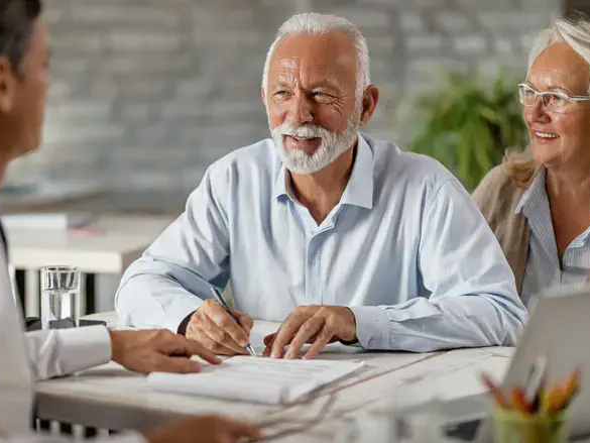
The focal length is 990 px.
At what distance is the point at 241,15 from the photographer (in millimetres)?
4742

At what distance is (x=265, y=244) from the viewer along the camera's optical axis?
2.29 m

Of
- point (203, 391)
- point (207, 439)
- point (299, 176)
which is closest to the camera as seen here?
point (207, 439)

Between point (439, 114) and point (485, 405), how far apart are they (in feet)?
8.82

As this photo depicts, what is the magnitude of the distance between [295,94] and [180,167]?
108 inches

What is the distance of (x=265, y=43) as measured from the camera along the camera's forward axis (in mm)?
4748

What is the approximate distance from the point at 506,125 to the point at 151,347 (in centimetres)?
262

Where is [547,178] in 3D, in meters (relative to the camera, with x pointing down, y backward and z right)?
(-0.12, -2.68, 0.68)

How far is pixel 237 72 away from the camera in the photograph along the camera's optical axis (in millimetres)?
4765

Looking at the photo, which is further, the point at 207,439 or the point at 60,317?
the point at 60,317

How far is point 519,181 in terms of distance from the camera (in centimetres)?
271

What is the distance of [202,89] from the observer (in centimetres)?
480

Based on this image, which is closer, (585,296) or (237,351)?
(585,296)

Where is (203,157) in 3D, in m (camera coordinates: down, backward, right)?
(-0.31, -4.86, -0.45)

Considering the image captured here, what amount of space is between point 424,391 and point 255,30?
3.37 metres

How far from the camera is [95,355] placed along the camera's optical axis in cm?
168

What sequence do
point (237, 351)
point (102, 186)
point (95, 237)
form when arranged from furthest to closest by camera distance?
point (102, 186) > point (95, 237) > point (237, 351)

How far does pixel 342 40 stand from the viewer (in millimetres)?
2204

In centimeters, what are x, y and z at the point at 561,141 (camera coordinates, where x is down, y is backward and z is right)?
(-20, -257, 68)

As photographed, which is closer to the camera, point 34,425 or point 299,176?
point 34,425

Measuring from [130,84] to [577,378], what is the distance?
3.89 metres

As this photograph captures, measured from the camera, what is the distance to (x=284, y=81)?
2205mm

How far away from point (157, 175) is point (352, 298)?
2.79 m
